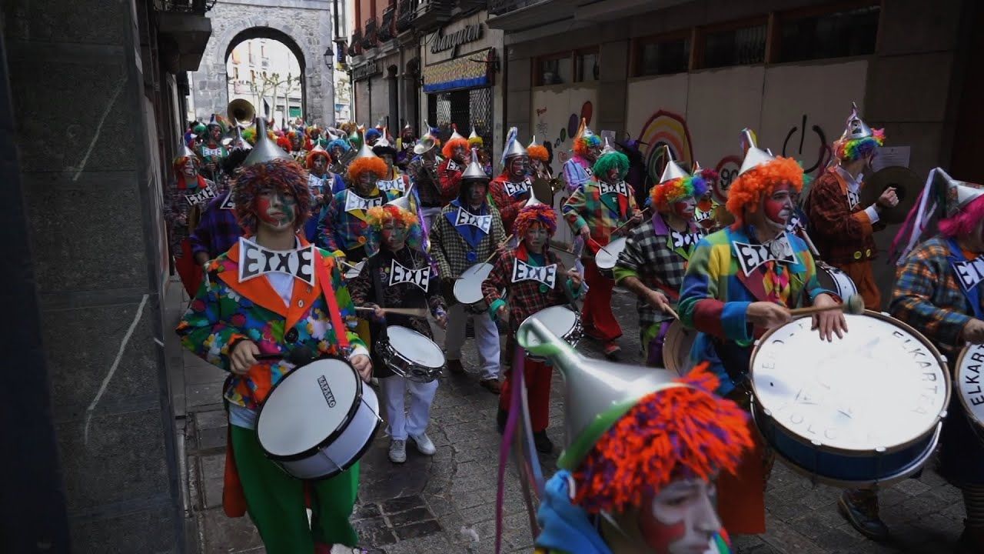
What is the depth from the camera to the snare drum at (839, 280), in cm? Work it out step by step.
Edge pixels: (816, 265), (858, 292)
Physical span across the view ≈ 34.2 cm
Apparent span = √((858 − 816)² + (292 − 265)²) = 50 px
Focal length ≈ 720 px
Distance from the camera = focal length × physical span / apparent span = 720 × 34.2 / 50 = 492.5 cm
